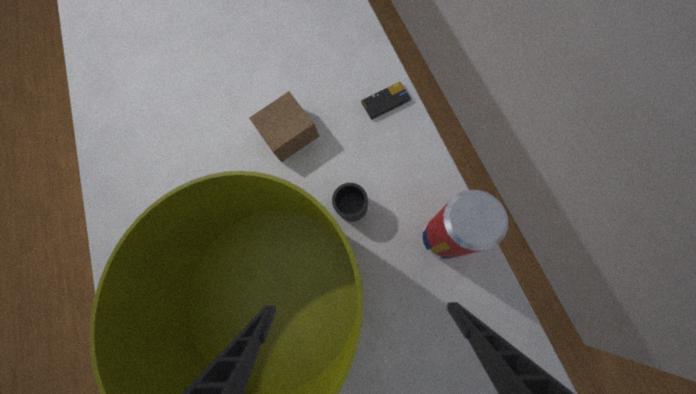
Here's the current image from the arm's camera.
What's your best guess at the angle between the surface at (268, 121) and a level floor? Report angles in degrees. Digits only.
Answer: 0
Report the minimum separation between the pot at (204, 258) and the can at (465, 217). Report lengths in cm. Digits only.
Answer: 8.2
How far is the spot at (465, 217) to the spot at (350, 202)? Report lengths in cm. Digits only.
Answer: 17.7
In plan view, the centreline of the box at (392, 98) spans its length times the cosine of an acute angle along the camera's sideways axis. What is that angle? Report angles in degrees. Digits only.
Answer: 26
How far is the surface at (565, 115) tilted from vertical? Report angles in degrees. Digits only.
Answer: 0
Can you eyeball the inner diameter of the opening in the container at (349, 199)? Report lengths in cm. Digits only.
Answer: 3.7
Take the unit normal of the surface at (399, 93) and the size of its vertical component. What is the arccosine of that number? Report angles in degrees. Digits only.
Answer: 0
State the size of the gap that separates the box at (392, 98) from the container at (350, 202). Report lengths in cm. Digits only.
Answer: 10.9
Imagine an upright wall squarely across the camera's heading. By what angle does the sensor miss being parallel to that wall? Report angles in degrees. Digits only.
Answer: 74
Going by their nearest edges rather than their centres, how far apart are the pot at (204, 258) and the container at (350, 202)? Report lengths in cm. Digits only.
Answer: 1.4
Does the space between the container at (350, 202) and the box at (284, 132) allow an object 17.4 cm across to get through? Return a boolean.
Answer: False
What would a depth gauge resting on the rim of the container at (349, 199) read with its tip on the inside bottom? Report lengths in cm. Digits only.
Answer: 3.2
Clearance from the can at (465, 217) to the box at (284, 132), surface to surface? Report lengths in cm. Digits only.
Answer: 19.5
